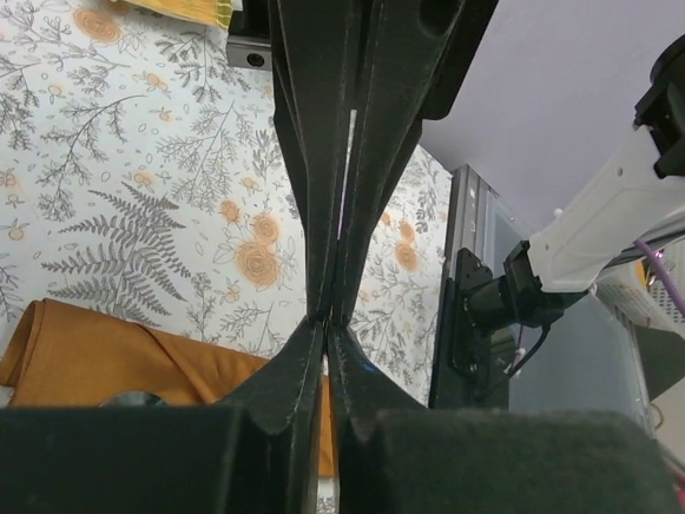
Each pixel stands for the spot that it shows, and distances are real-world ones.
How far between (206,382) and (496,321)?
1.265 feet

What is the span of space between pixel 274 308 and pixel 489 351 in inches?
12.70

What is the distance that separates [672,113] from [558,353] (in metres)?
0.502

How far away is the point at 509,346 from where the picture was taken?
639mm

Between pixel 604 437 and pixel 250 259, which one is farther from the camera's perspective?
pixel 250 259

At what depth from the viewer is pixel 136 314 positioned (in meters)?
0.332

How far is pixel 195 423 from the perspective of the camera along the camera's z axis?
1.26 inches

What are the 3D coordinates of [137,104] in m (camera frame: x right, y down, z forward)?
(-0.185, -0.137, 0.412)

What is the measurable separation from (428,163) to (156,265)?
0.483 m

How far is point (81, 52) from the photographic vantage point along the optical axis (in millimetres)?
397

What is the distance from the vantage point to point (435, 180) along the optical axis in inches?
28.11

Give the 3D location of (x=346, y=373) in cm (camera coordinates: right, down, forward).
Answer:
(0.1, 2.4, 9.4)

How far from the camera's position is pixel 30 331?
0.266m

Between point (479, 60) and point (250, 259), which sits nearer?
point (250, 259)

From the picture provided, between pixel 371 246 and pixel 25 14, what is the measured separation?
1.279 ft

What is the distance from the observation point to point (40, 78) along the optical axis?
1.187 feet

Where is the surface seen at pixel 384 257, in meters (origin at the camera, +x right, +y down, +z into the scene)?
(0.050, 0.001, 0.552)

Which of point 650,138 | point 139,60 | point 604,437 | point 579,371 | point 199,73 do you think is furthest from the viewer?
point 579,371

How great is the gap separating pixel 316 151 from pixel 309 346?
0.047m

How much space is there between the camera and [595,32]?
23.93 inches

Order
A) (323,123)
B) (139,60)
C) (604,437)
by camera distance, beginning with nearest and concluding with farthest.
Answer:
(604,437) < (323,123) < (139,60)

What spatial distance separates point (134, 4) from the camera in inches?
16.93

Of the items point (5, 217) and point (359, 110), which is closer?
point (359, 110)
